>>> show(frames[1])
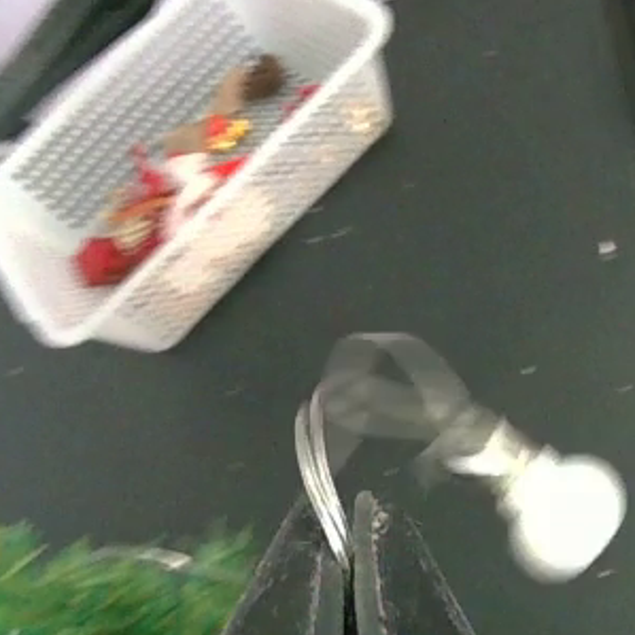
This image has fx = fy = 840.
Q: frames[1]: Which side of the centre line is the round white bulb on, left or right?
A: right
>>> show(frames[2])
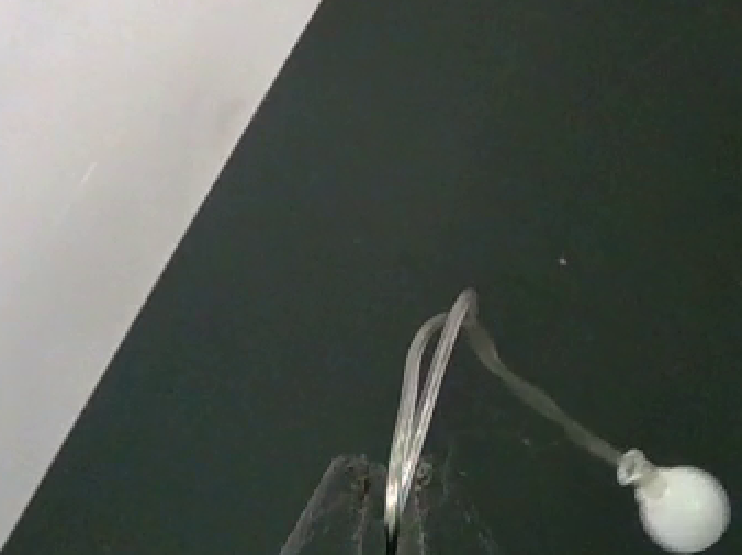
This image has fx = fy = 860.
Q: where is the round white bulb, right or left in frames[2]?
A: right
